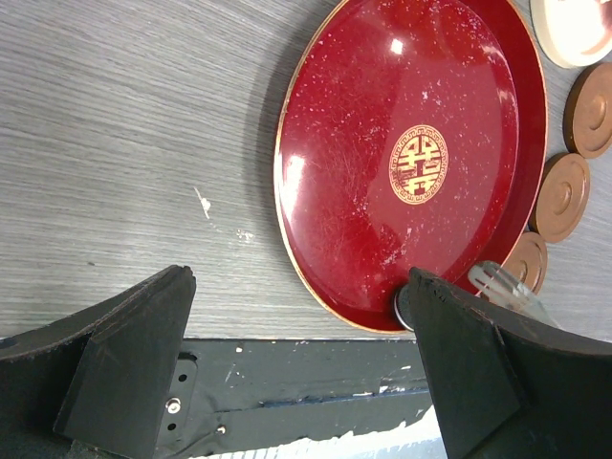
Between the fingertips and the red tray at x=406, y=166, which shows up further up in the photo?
the red tray at x=406, y=166
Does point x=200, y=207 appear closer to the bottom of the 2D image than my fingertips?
no
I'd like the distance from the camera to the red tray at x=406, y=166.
about 0.327 m
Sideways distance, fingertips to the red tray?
right by 0.092 m
